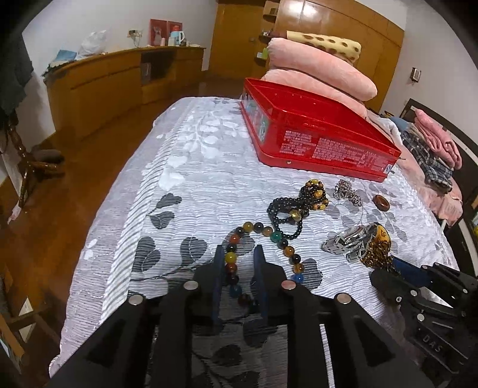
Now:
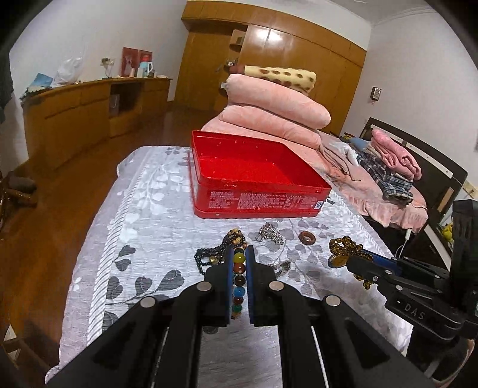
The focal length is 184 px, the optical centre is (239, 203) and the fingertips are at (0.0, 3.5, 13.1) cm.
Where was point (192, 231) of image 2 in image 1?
[258, 179]
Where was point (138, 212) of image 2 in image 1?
[185, 155]
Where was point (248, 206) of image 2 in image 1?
[324, 156]
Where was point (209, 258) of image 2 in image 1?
[289, 212]
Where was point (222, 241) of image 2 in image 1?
[300, 193]
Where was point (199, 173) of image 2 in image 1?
[270, 108]
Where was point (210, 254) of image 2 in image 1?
[288, 208]
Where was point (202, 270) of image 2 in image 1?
[279, 230]
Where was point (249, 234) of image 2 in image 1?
[326, 190]
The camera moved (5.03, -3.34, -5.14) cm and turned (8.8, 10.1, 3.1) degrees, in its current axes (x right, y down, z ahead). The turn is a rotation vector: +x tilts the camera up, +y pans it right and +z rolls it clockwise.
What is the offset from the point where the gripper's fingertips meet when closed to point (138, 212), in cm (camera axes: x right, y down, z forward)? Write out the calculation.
Match in image 1: (185, 155)
Lens distortion: too large to triangulate
Depth ≈ 24.0 cm
Right of the camera ≈ -14.7 cm
Down from the camera ≈ 1.3 cm
From the fingertips = (right, down, depth) − fingertips = (-14.7, 1.3, 24.0) − (0.0, 3.5, 13.1) = (-14.7, -2.2, 10.9) cm
Is that point where the fingertips would close? no
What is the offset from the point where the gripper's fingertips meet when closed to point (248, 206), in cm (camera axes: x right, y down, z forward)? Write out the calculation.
Match in image 1: (324, 156)
Lens distortion: too large to triangulate
Depth ≈ 27.6 cm
Right of the camera = (x − centre x) × depth / focal length = (248 − 239) × 27.6 / 184 = 1.4 cm
Down from the camera = (y − centre y) × depth / focal length = (206 − 203) × 27.6 / 184 = 0.5 cm
From the fingertips = (right, down, depth) − fingertips = (1.4, 0.5, 27.6) − (0.0, 3.5, 13.1) = (1.4, -3.0, 14.5) cm
Is that point where the fingertips would close? no
